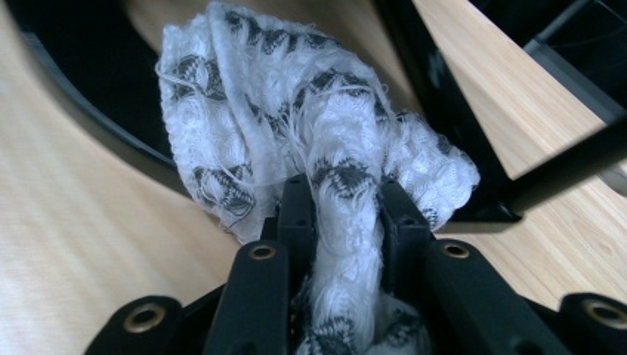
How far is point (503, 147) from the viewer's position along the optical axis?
0.690 feet

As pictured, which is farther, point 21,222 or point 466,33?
point 466,33

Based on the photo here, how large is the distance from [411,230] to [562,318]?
1.22 inches

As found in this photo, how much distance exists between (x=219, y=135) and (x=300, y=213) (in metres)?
0.037

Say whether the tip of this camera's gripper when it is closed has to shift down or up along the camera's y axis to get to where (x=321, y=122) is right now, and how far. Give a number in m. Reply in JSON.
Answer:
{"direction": "up", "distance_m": 0.025}

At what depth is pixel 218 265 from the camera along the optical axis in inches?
4.12

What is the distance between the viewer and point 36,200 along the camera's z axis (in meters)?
0.095

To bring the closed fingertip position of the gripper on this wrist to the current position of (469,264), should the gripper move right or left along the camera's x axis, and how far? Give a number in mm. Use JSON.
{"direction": "right", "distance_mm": 23}

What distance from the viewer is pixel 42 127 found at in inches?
4.20

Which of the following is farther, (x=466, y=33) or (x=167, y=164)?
(x=466, y=33)

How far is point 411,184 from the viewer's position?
0.100 metres

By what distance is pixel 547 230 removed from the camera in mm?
181

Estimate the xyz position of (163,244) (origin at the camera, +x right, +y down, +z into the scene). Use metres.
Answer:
(-0.047, 0.021, 0.102)

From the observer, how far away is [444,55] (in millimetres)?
249

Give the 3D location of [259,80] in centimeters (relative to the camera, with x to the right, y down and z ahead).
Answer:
(-1.7, -3.2, 10.4)

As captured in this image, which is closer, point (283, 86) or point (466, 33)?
point (283, 86)

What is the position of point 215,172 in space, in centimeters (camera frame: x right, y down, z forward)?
(-2.8, -0.2, 9.2)

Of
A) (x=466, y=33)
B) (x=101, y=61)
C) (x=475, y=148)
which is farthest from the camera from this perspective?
(x=466, y=33)

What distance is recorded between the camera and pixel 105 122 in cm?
11.3

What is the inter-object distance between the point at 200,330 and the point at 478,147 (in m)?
0.171

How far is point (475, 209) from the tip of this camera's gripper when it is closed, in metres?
0.076

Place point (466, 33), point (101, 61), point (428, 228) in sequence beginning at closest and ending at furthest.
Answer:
point (428, 228)
point (101, 61)
point (466, 33)

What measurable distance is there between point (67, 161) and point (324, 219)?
88 millimetres

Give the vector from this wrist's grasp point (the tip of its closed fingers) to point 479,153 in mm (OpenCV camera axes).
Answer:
(84, -22, 65)

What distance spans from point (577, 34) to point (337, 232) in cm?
167.9

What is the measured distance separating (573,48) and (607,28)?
0.370 feet

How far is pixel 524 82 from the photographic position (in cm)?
28.3
